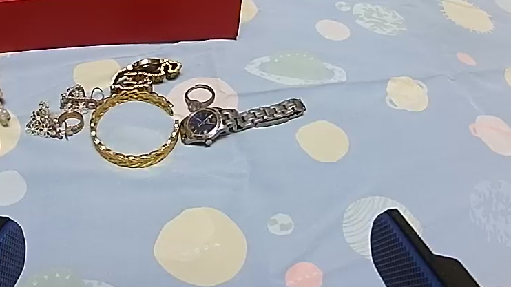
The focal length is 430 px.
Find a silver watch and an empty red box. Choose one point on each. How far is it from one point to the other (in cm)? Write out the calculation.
Silver watch: pixel (235, 120), depth ≈ 26.5 cm
Empty red box: pixel (91, 24), depth ≈ 30.6 cm
Difference in the image plane ≈ 12.3 cm
Depth difference = 30.6 - 26.5 = 4.1 cm
Straight-line distance = √(difference in the image plane² + depth difference²) = √(12.3² + 4.1²) = 13.0 cm
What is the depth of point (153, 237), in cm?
21.4
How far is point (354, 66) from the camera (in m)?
0.311
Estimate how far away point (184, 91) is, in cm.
29.1
